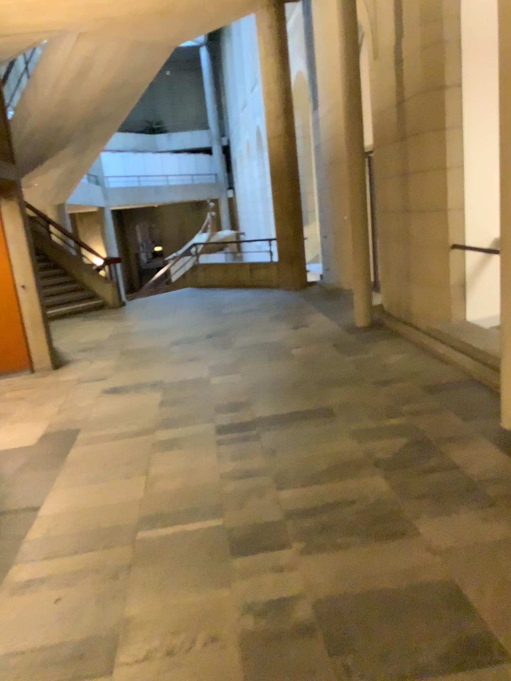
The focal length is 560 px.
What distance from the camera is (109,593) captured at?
7.99 ft

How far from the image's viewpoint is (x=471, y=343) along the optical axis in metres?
4.97

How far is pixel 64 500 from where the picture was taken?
332cm

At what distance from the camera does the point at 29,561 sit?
2746mm

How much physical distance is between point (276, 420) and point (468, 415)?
4.46 ft

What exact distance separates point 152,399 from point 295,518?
2414 millimetres

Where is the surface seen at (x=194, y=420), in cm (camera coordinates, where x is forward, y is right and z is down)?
(437, -47, 68)

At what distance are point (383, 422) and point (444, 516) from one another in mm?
1245

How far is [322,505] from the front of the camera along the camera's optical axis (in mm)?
2953

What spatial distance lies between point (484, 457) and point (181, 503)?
178cm

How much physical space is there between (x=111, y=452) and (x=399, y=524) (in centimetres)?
209

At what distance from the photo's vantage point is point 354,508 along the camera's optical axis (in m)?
2.90

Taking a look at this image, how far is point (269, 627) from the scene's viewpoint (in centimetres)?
213

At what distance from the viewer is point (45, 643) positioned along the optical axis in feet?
7.13

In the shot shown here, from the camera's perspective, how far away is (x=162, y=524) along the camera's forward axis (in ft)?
9.64

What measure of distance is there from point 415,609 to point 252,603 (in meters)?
0.64

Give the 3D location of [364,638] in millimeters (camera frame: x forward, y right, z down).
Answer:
(2029, 399, 1106)

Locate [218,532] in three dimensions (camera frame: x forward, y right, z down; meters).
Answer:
(2.81, -0.18, 1.00)
